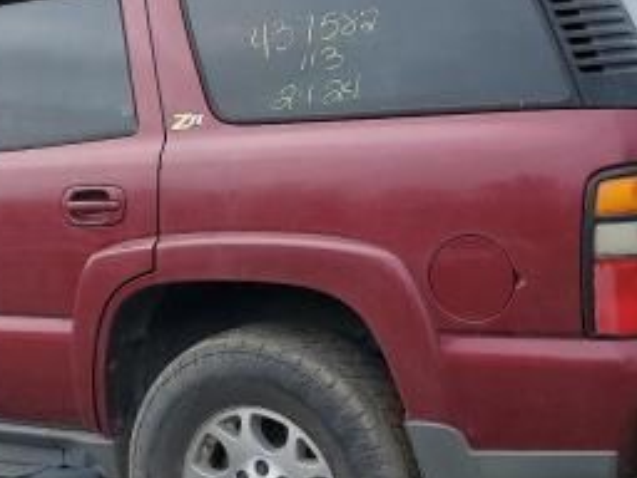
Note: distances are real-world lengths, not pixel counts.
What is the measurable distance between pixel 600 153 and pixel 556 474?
29.4 inches

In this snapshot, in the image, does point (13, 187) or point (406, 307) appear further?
point (13, 187)

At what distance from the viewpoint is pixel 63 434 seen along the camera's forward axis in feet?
12.3

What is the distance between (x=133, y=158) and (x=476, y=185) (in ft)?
3.30

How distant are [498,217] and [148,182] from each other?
3.25 feet

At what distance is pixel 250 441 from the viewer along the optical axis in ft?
11.1

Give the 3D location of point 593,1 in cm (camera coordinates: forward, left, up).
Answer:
(304, -63, 55)

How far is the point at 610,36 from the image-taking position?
3.00 meters

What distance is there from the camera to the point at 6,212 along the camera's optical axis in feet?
12.1

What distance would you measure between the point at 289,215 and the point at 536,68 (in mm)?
687

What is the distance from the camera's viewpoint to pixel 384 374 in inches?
129

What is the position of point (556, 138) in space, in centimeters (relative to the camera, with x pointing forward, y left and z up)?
(293, -53, 22)

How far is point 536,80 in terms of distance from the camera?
9.91ft

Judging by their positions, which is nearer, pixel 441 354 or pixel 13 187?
pixel 441 354

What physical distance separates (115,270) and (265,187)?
515 mm

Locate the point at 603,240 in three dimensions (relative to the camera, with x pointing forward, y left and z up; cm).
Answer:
(289, -62, 0)

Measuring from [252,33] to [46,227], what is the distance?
2.66 ft

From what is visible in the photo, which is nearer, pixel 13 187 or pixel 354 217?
pixel 354 217

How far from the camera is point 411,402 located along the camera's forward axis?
122 inches

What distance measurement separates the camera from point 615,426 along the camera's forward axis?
9.64 feet

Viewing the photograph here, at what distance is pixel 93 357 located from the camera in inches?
140
